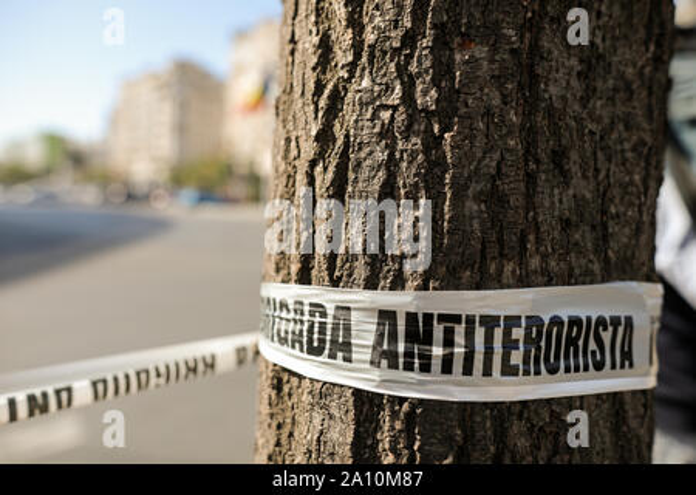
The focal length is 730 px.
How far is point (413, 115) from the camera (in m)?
0.555
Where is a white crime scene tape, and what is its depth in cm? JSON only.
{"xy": [466, 341], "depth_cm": 55.4}
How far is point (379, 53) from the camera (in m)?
0.555
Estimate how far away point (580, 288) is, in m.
0.556
